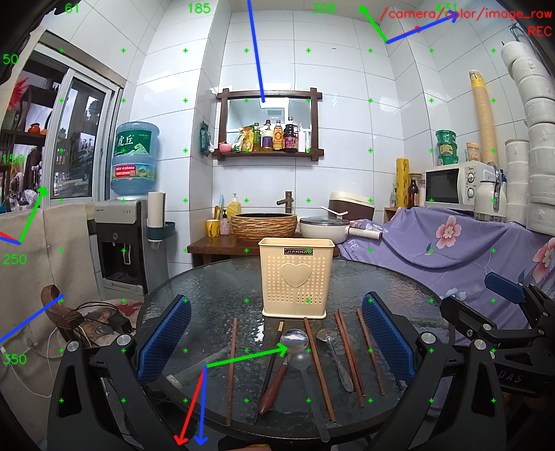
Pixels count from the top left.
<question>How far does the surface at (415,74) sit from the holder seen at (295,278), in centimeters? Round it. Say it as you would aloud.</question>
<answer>One hundred seventy-four centimetres</answer>
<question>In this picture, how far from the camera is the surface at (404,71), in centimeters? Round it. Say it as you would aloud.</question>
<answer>One hundred thirteen centimetres</answer>
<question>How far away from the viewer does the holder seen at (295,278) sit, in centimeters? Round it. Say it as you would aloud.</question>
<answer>Forty centimetres</answer>
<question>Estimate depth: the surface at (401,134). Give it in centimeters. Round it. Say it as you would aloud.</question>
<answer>One hundred thirty-nine centimetres</answer>
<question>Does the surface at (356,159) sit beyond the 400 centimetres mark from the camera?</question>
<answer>No</answer>
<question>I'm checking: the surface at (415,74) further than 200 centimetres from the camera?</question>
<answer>No</answer>
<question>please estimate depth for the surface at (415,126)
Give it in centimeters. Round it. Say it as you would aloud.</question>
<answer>One hundred twenty centimetres</answer>
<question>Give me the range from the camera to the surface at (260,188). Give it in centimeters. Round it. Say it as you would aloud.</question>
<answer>One hundred forty-eight centimetres</answer>
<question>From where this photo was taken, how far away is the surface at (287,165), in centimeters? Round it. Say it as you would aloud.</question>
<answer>One hundred forty-six centimetres</answer>
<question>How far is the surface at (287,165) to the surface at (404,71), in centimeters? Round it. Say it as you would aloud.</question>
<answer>One hundred thirty-three centimetres</answer>
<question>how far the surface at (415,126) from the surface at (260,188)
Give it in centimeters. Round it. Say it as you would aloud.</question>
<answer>One hundred twenty-eight centimetres</answer>
